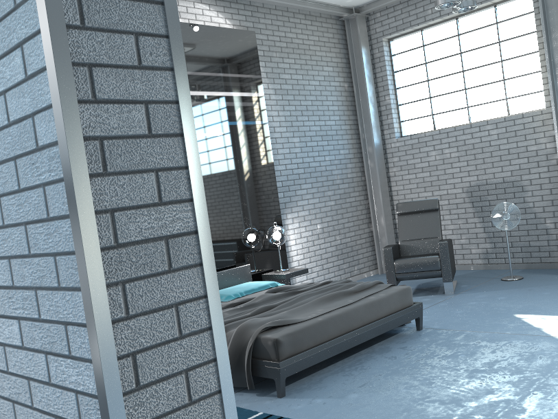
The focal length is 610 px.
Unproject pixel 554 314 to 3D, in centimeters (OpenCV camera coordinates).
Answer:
(250, 95, 553)

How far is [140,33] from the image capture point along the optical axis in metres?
1.28

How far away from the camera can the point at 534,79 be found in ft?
25.8

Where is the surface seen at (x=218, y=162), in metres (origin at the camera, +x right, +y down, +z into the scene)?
(-0.70, -0.55, 7.10)

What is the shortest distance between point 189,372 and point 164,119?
544 millimetres

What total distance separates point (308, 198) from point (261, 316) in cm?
368

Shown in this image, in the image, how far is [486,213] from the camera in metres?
8.29

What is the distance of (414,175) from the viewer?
900cm

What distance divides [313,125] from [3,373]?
734 cm

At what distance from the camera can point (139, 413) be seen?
120 centimetres

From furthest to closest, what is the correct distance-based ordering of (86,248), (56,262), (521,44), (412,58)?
(412,58) > (521,44) > (56,262) > (86,248)

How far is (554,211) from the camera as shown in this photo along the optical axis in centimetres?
767

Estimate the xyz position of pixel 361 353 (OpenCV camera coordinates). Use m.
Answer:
(0.70, 1.22, 5.13)

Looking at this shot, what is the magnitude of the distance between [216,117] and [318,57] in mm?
2375

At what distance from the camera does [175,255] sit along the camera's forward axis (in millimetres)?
1297

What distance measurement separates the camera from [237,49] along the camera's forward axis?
294 inches

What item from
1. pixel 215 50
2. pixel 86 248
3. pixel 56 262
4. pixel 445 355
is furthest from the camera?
pixel 215 50

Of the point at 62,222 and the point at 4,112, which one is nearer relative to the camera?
the point at 62,222

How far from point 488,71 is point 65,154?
26.3 ft

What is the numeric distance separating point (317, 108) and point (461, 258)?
9.65 ft

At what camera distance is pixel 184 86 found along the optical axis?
4.42 ft

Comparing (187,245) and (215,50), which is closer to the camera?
(187,245)

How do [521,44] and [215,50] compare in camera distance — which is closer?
[215,50]
